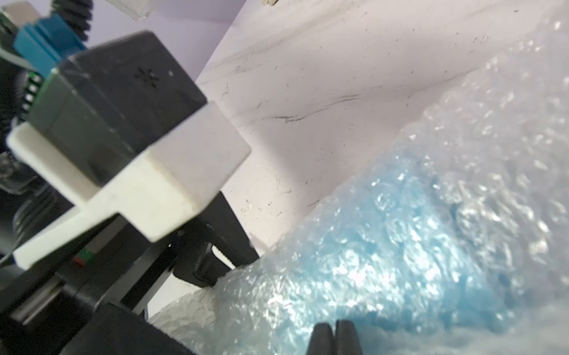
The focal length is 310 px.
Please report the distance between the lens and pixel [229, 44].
22.6 inches

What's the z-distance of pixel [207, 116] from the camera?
4.0 inches

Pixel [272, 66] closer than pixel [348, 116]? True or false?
false

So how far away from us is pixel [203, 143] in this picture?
3.8 inches

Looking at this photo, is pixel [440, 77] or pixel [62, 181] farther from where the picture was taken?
pixel [440, 77]

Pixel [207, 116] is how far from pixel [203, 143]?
0.4 inches

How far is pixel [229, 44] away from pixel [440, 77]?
18.1 inches

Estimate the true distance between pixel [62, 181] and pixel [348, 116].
8.0 inches

